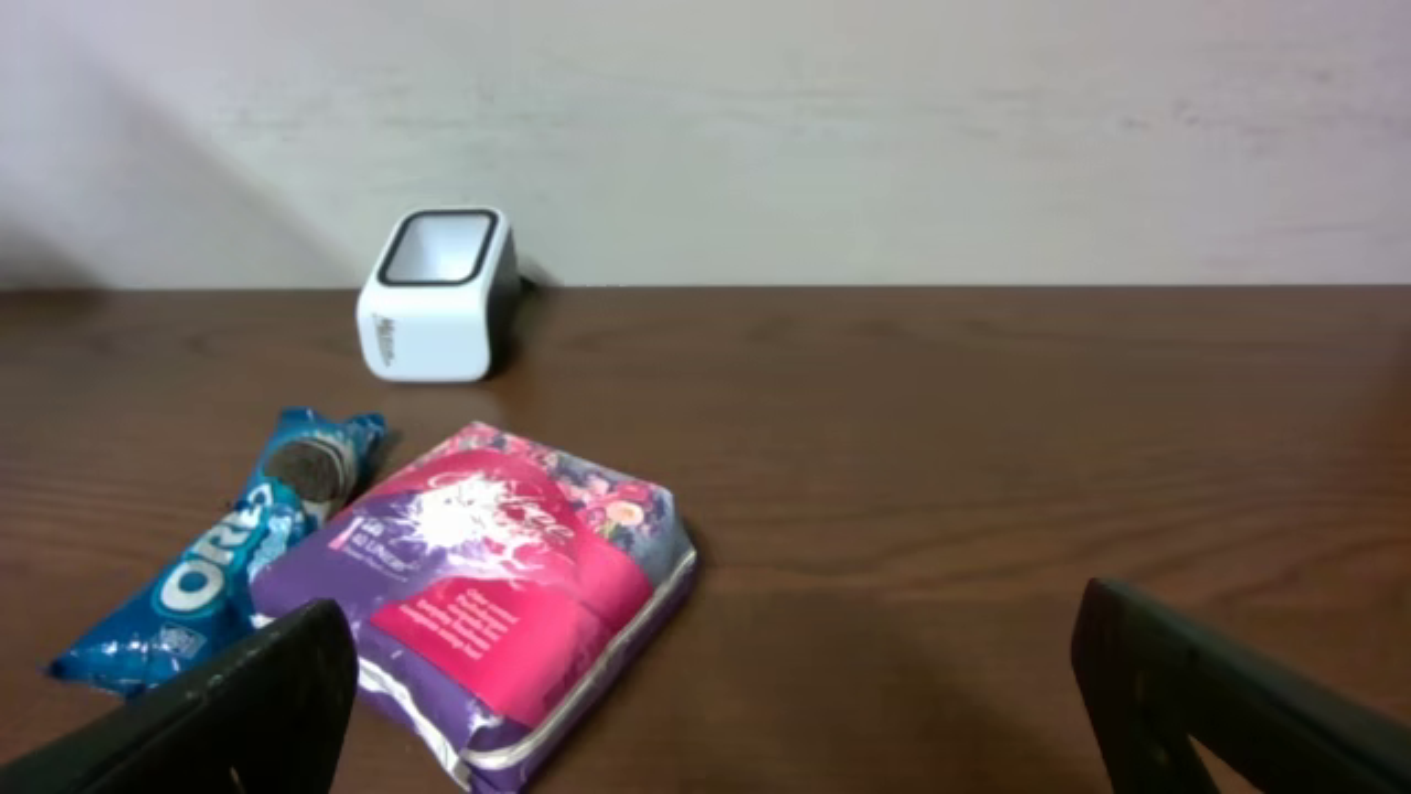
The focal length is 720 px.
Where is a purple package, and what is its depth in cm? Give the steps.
Location: (501, 565)
Edges: (373, 702), (581, 462)
Apparent size = sqrt((581 - 373)^2 + (702 - 462)^2) = 318 px
Real size: about 11.8 cm
Distance from the camera = focal length * real size / apparent size = 720 * 11.8 / 318 = 26.7 cm
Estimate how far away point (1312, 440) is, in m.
0.40
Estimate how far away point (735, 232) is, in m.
0.58
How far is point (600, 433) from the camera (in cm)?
42.7
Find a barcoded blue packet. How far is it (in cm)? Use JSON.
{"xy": [184, 618], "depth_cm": 27.6}
